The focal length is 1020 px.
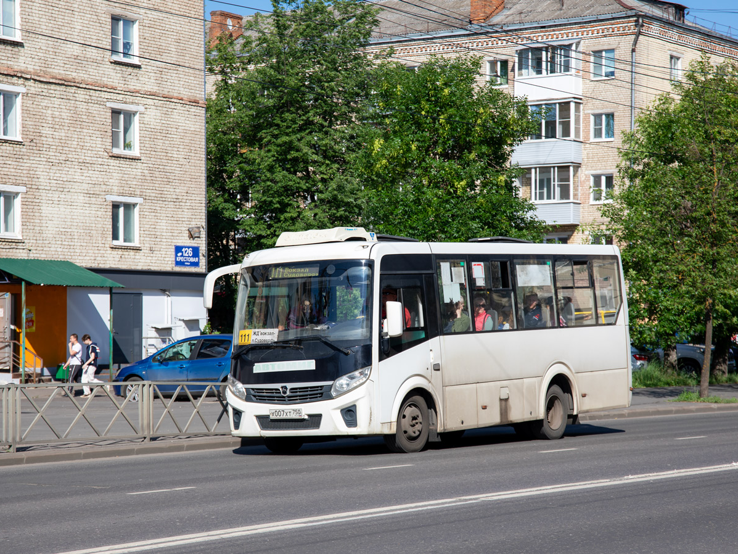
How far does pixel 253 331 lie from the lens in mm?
14000

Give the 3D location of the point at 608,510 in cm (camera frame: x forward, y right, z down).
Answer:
(850, 200, 195)

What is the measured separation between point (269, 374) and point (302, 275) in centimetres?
141

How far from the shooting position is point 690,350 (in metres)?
37.5

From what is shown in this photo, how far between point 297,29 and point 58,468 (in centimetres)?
2922

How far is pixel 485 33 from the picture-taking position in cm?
4565

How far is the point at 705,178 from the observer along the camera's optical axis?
25275mm

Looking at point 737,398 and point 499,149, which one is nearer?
point 737,398

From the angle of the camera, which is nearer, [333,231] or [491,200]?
[333,231]

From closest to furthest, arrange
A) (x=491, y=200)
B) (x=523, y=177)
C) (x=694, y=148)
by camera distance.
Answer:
(x=694, y=148)
(x=491, y=200)
(x=523, y=177)

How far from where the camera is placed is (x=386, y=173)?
3312cm

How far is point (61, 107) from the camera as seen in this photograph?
104 feet

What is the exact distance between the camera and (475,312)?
1513cm

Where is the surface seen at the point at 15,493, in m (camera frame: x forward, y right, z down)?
(10.49, -3.61, 2.21)

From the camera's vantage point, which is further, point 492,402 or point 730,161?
point 730,161

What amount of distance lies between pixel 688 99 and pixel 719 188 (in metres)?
8.80

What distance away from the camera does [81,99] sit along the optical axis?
3219 centimetres

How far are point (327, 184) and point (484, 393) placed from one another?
84.5 feet

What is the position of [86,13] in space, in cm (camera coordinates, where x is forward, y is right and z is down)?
(3241, -891, -832)

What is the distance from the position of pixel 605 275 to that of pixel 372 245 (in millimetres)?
5387

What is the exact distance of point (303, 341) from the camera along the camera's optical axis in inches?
534

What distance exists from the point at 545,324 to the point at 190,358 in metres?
11.6

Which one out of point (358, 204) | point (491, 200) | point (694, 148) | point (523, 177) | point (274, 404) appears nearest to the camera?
point (274, 404)
